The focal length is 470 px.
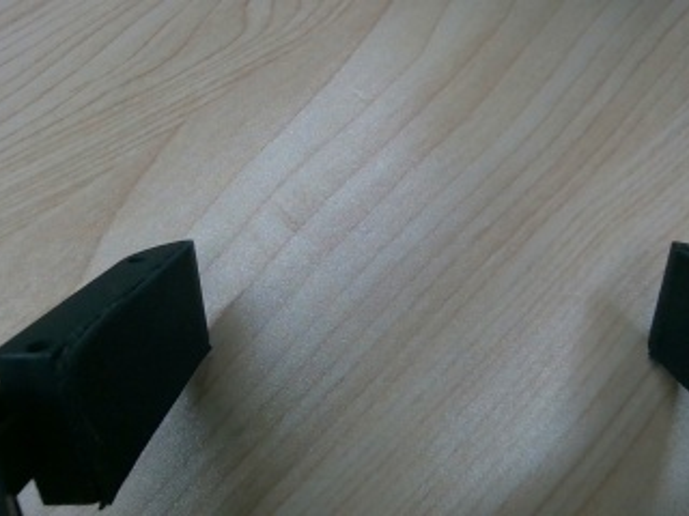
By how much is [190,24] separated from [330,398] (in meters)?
0.114

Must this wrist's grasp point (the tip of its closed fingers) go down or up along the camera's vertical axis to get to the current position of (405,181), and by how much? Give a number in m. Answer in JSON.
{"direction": "up", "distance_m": 0.020}

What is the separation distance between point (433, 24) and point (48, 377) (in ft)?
0.413

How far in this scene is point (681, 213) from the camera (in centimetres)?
10.1

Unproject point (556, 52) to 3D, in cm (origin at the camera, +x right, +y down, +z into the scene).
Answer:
(5.9, -5.7, 12.4)

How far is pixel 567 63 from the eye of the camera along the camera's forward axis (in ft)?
0.400

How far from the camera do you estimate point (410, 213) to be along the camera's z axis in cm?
10.7

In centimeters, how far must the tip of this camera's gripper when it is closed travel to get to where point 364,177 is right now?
2.6

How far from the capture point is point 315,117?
121 mm

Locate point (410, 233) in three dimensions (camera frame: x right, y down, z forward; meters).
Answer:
(0.015, -0.006, 0.105)

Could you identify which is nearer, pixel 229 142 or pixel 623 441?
pixel 623 441

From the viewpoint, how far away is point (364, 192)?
0.111m

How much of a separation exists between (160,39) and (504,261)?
4.48 inches

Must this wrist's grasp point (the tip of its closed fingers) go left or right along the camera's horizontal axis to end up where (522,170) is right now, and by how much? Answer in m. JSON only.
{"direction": "right", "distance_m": 0.023}

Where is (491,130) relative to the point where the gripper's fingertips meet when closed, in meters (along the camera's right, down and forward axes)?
(0.017, -0.034, 0.005)

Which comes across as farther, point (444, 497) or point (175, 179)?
point (175, 179)

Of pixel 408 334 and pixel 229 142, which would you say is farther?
pixel 229 142

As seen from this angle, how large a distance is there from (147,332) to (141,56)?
98 mm

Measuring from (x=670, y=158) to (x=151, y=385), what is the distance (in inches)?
4.80

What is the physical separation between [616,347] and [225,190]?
0.094m

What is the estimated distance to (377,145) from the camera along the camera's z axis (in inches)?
4.57

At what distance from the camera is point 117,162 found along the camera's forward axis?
0.121 metres

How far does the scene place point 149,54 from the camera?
0.444ft

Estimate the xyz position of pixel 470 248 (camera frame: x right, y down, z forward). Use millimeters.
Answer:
(28, -2, 103)

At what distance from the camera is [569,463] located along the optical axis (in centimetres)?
8.3
